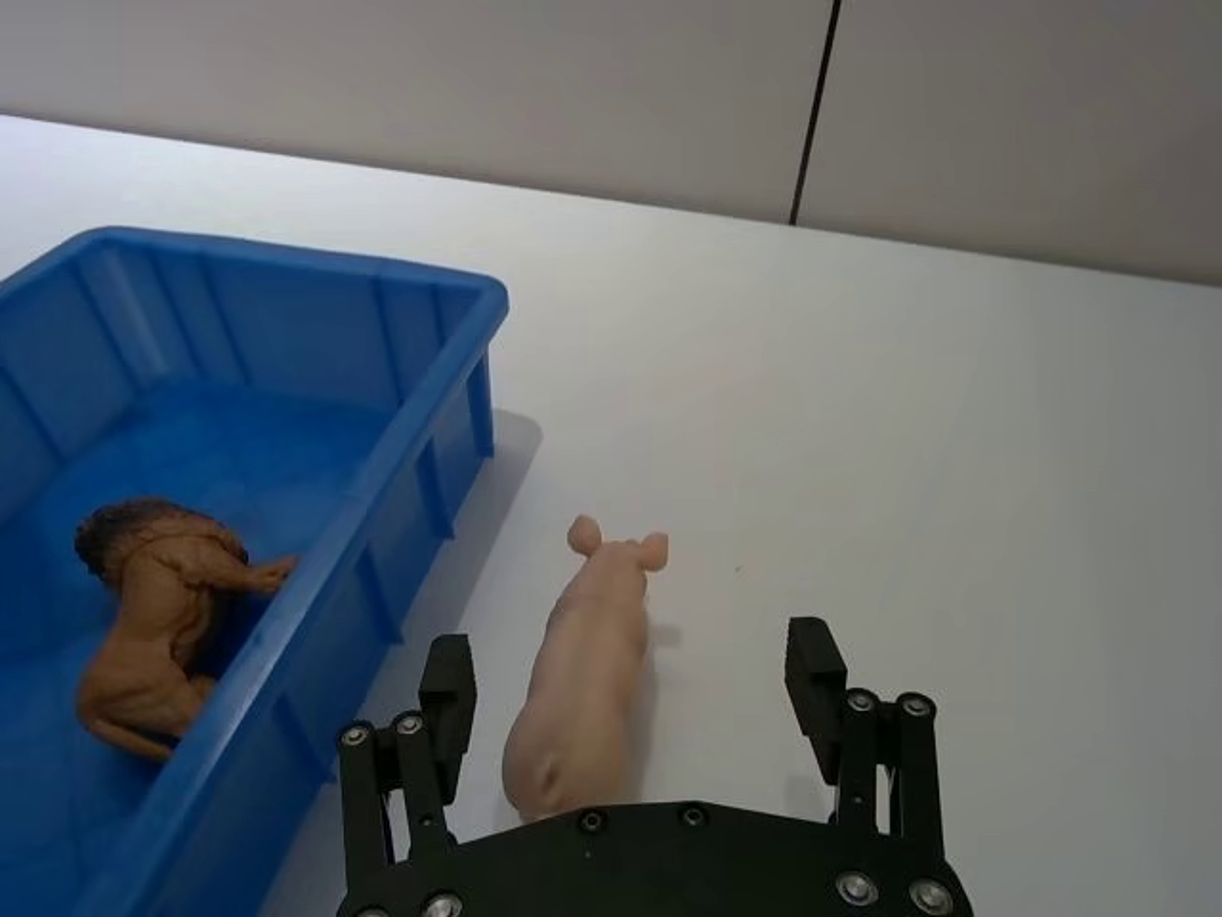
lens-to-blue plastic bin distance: 328 mm
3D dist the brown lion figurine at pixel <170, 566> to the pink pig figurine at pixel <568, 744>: 135 mm
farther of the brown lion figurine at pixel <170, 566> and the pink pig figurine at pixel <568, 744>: the brown lion figurine
